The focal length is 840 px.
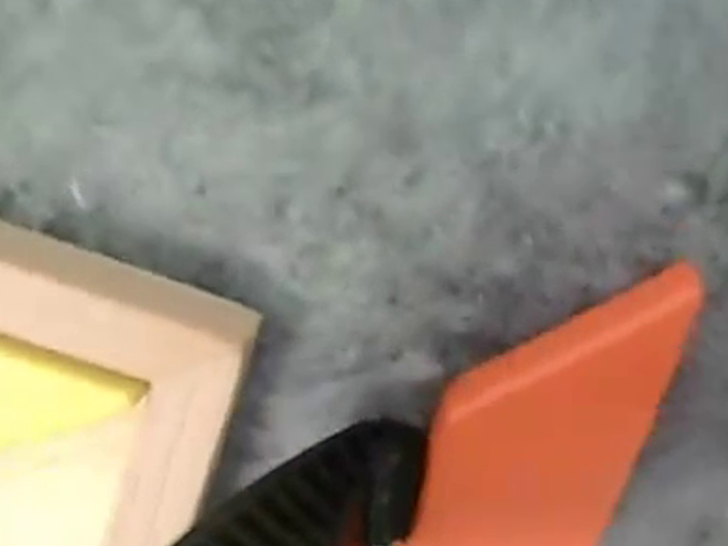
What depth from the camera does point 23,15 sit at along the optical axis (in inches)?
3.90

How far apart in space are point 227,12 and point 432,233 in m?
0.034

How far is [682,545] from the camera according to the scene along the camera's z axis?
4.63 inches

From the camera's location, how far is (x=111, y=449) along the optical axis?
4.72 inches

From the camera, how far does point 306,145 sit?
0.101m

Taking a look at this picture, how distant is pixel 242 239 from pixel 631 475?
61 millimetres

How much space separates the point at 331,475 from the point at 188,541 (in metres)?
0.019

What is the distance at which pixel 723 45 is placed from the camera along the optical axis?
0.296 ft

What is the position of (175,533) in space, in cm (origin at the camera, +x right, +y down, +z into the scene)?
(-2.5, 3.5, 11.6)

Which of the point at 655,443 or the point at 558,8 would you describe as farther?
the point at 655,443

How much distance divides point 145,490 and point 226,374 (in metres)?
0.021

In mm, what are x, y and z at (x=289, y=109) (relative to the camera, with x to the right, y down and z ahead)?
(-8, -19, 100)

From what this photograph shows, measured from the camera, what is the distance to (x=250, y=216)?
106 mm

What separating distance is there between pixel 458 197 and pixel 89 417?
53 millimetres

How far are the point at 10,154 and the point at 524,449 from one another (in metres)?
0.071

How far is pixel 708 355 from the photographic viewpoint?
0.105m

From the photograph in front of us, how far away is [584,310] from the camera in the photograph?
10.5cm

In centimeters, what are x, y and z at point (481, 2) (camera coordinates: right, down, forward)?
(1.3, -2.9, 9.2)

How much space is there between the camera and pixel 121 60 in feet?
0.328
